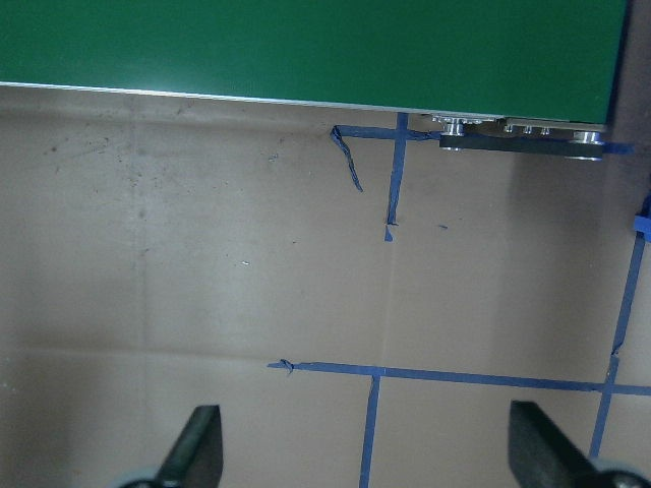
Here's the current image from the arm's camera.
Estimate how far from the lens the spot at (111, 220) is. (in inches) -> 18.3 inches
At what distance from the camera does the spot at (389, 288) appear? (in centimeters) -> 47.1 centimeters
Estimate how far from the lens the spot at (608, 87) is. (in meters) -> 0.356 meters
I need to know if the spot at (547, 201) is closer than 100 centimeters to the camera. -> Yes
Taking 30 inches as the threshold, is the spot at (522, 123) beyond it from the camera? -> No
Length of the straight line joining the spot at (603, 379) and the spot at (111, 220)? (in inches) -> 20.6 inches
